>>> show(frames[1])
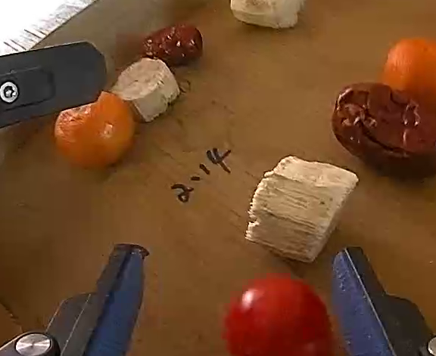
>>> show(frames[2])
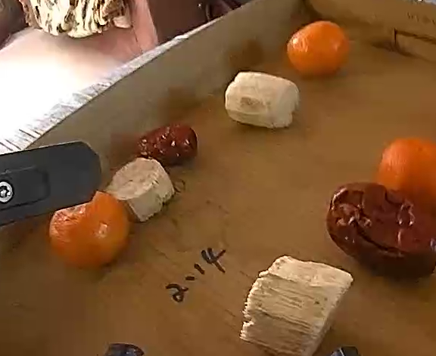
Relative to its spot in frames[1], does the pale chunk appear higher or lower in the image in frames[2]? Lower
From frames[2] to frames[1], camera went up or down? Down
